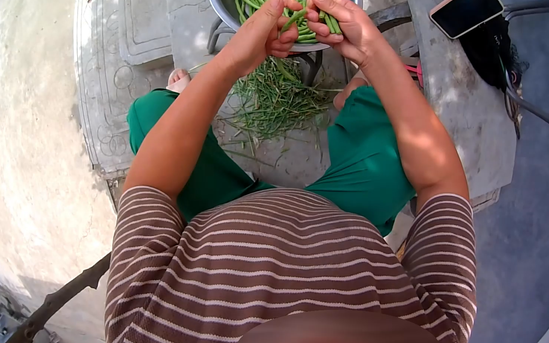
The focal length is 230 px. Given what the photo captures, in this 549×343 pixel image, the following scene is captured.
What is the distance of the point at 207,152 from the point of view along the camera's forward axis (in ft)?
1.310

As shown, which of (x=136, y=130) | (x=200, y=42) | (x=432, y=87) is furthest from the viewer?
(x=200, y=42)

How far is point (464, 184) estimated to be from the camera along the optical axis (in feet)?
0.830

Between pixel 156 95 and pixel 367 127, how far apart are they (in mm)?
396

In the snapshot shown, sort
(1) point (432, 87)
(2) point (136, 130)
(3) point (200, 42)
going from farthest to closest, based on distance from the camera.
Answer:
(3) point (200, 42), (1) point (432, 87), (2) point (136, 130)

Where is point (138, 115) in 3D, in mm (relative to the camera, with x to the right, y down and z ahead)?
(-212, -92, 309)

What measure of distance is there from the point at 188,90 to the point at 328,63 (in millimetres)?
697

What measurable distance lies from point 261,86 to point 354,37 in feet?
1.864

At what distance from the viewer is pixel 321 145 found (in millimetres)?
885

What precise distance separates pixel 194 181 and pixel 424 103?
15.08 inches

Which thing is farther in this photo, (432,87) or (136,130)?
(432,87)

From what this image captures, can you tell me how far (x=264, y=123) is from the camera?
83.5 cm

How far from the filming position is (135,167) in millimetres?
276

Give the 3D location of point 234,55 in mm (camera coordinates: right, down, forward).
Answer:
(-46, -142, 252)

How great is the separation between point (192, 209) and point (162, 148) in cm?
14.5

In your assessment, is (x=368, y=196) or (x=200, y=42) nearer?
(x=368, y=196)

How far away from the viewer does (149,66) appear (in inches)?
35.52

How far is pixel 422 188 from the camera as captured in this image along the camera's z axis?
297 mm

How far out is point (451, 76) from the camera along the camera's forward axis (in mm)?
344

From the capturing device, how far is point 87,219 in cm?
141.0

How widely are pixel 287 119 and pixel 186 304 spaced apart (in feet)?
2.442

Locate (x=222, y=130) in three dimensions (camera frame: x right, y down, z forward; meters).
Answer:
(-0.188, -0.151, 0.822)
